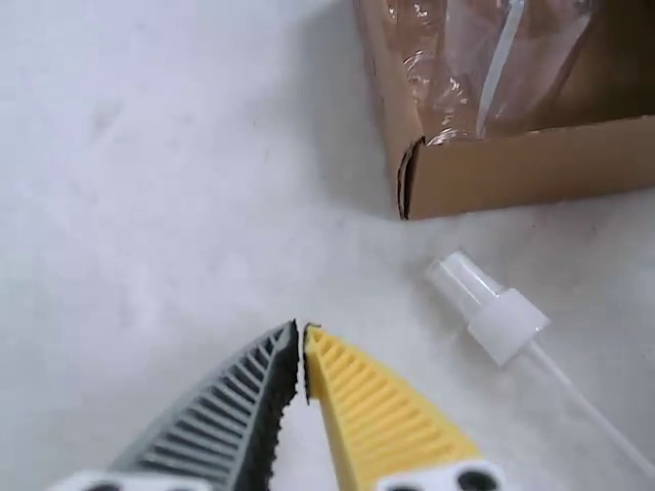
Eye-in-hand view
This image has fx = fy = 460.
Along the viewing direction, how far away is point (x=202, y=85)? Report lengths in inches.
around 9.5 inches
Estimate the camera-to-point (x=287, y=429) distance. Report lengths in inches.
around 6.3 inches
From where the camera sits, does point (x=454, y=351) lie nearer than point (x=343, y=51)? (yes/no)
yes
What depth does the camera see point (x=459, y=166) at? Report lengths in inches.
around 6.3 inches
